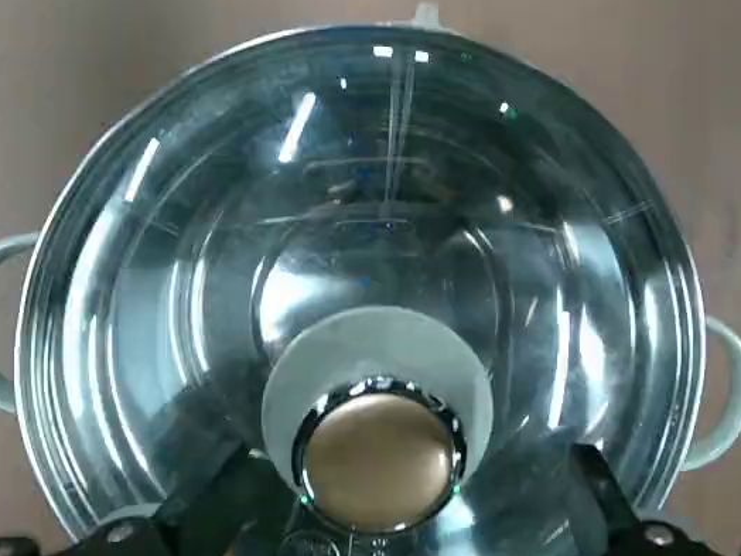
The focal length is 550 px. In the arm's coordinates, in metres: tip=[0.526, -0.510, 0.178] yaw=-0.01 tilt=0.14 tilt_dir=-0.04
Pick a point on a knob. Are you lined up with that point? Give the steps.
Knob: at (379, 456)
Spot straight below the gripper: (411, 453)
Gap right in the image ≈ -0.009 m
Gap up in the image ≈ 0.012 m
Image right, in the arm's axes = (cos(yaw), sin(yaw)) = (cos(-0.01), sin(-0.01)) = (1.000, -0.010)
Image up, in the arm's axes = (-sin(yaw), cos(yaw)) = (0.010, 1.000)
Move = gap right · image right + gap up · image up = -0.009 · (1.000, -0.010) + 0.012 · (0.010, 1.000) = (-0.009, 0.012) m
Goal = tip + move = (0.526, -0.510) + (-0.009, 0.012) = (0.517, -0.498) m
Distance to move = √((-0.009)² + 0.012²) = 0.015 m
Lined up (within 0.02 m)? 0.015 < 0.02, so yes
